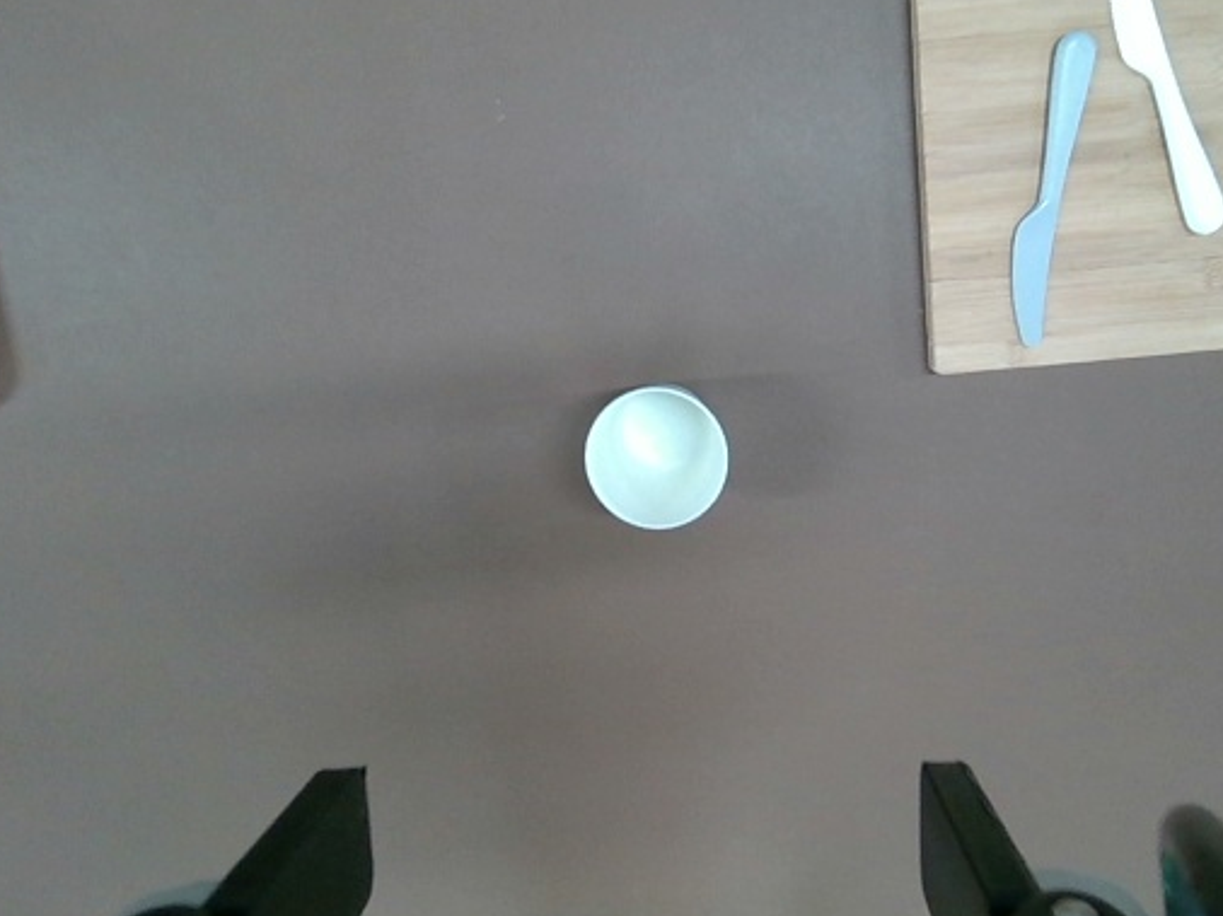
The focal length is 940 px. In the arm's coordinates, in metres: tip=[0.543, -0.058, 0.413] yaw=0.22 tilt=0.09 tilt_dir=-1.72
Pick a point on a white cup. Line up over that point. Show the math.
White cup: at (656, 458)
Spot straight below the gripper: (702, 410)
Error right in the image ≈ -0.029 m
Error up in the image ≈ -0.033 m
Image right, in the arm's axes = (cos(yaw), sin(yaw)) = (cos(0.22), sin(0.22)) = (0.976, 0.218)
Image up, in the arm's axes = (-sin(yaw), cos(yaw)) = (-0.218, 0.976)
Move = error right × image right + error up × image up = -0.029 × (0.976, 0.218) + (-0.033) × (-0.218, 0.976) = (-0.021, -0.039) m
Goal = tip + move = (0.543, -0.058) + (-0.021, -0.039) = (0.522, -0.097) m
Length of the move = √((-0.021)² + (-0.039)²) = 0.044 m
Lined up already (within 0.02 m)? 0.044 ≥ 0.02, so no
